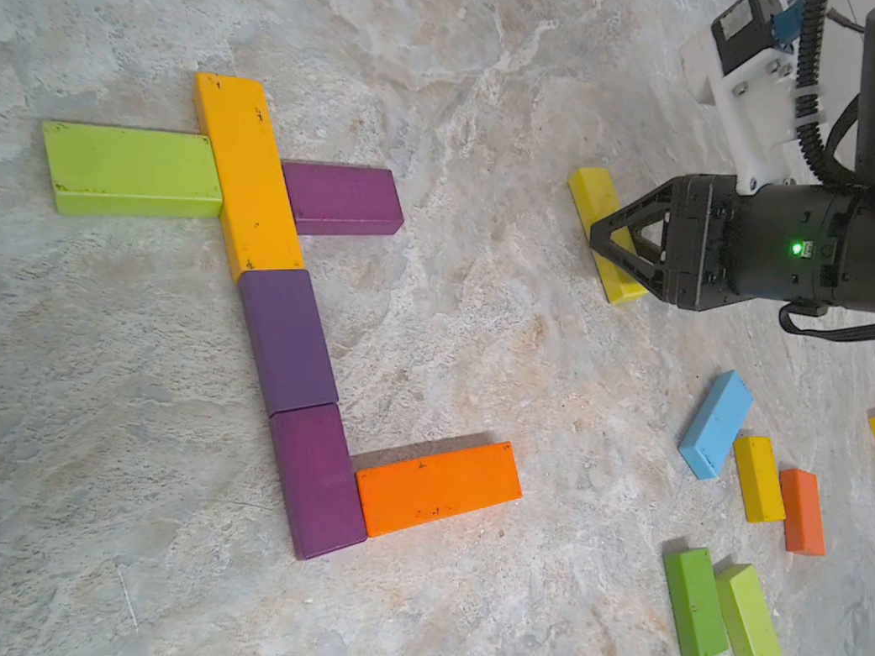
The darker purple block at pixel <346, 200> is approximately 0.032 m in width.
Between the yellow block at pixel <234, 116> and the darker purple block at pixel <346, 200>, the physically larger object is the yellow block.
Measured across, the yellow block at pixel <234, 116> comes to 0.027 m.
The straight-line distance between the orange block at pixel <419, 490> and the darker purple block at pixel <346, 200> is 0.137 m.
